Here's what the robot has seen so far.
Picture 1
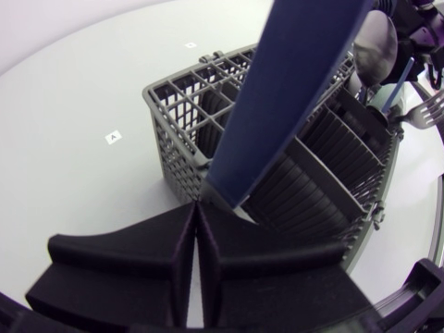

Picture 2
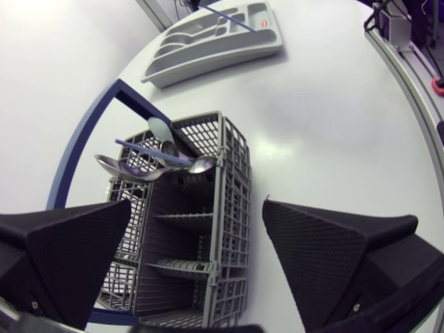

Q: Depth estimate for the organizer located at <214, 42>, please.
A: ~446 mm
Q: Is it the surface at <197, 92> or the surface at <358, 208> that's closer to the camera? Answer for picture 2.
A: the surface at <358, 208>
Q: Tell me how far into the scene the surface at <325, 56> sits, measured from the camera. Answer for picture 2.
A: ~341 mm
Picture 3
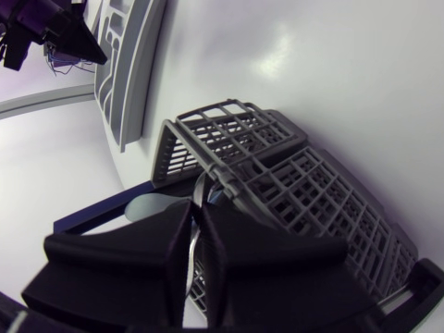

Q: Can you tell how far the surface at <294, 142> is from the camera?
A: ~142 mm
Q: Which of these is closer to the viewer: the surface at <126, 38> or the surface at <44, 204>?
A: the surface at <126, 38>
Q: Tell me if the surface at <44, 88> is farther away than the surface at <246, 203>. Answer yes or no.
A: yes
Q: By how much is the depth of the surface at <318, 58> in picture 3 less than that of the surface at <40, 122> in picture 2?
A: 324 mm
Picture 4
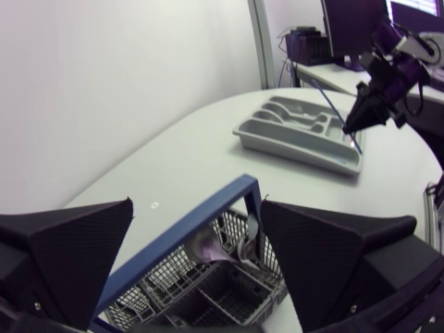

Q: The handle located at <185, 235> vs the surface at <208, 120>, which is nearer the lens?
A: the handle located at <185, 235>
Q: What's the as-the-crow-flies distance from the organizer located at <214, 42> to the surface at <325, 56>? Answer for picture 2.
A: ~265 mm
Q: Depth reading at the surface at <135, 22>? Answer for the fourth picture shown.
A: ~556 mm
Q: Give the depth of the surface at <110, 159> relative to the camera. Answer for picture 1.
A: ~210 mm
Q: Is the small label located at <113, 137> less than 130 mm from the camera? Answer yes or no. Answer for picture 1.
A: no
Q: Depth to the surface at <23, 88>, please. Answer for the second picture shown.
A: ~403 mm
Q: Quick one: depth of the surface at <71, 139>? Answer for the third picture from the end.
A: ~126 mm
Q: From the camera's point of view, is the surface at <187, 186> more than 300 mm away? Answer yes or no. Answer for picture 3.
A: no
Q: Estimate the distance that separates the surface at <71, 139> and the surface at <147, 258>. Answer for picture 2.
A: ~129 mm
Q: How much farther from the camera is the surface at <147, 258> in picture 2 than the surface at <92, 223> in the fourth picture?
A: 117 mm
